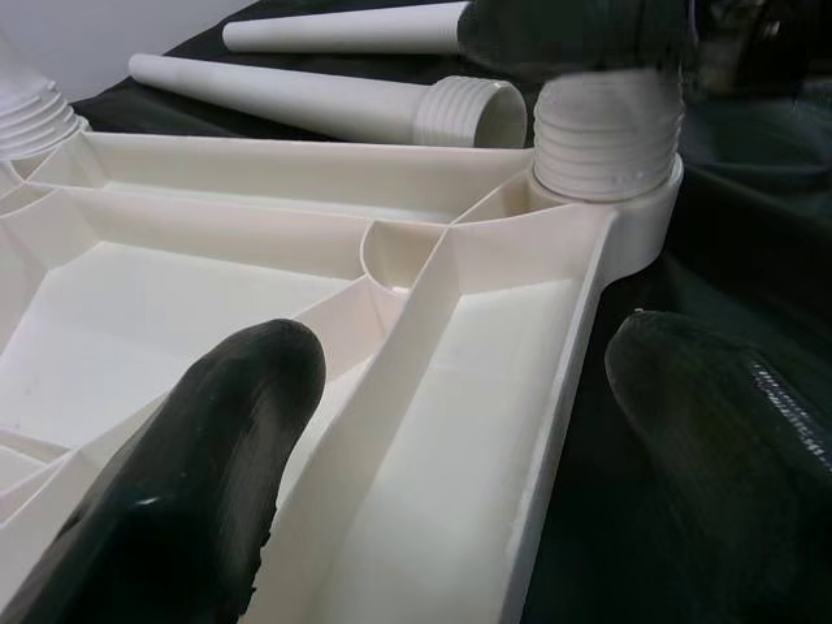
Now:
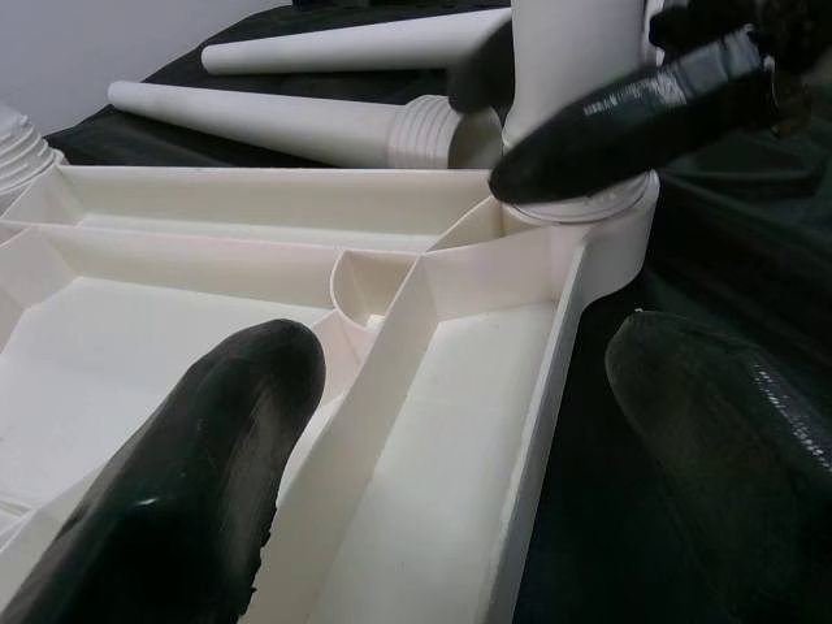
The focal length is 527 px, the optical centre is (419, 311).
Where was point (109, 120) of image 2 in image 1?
[130, 92]
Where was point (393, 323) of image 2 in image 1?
[419, 294]
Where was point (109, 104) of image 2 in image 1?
[129, 76]
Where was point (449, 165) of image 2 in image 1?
[475, 144]
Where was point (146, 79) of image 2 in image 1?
[166, 54]
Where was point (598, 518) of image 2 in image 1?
[616, 484]
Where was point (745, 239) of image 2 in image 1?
[764, 228]
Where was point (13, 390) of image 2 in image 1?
[38, 348]
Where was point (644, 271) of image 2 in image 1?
[663, 253]
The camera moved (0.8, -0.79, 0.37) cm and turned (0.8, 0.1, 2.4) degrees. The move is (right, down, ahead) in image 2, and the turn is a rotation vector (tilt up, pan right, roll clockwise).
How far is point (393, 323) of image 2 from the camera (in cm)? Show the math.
Same point in image 1: (419, 294)
Lens distortion: small
Corrected for the turn = (419, 294) rotated by (-0.8, -0.1, -2.4) degrees = (418, 301)
Parallax in x = 418 - 393 = 25 px
Pixels from centre = 418 - 419 = -1 px
Depth = (focal length * move right - pixels from centre * move ahead) / parallax = (527 * 0.8 - (-1) * 0.37) / 25 = (421.6 - (-0.37)) / 25 = 421.97 / 25 = 16.9 cm
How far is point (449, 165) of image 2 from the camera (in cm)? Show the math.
Same point in image 1: (475, 144)
Lens distortion: small
Corrected for the turn = (475, 144) rotated by (-0.8, -0.1, -2.4) degrees = (467, 150)
Parallax in x = 467 - 449 = 18 px
Pixels from centre = 467 - 419 = 48 px
Depth = (focal length * move right - pixels from centre * move ahead) / parallax = (527 * 0.8 - 48 * 0.37) / 18 = (421.6 - 17.76) / 18 = 403.84 / 18 = 22.4 cm
